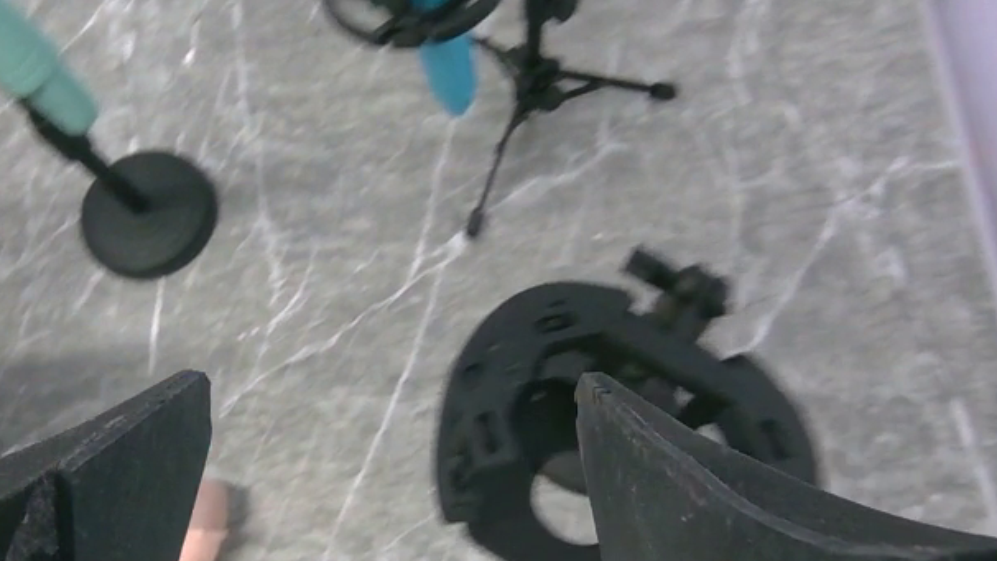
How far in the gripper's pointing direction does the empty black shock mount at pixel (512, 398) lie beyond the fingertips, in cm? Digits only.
1.8
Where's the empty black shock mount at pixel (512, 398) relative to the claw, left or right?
right
